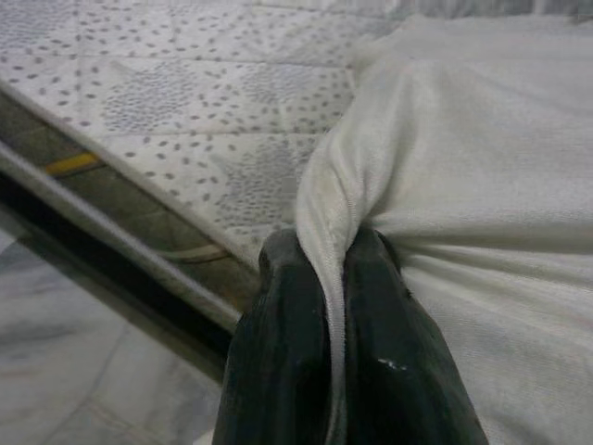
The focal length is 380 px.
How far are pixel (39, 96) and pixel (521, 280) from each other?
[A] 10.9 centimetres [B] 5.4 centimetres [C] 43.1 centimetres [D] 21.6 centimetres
[C]
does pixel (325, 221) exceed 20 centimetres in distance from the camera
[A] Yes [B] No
[B]
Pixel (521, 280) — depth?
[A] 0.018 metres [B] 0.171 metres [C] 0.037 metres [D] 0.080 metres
[D]
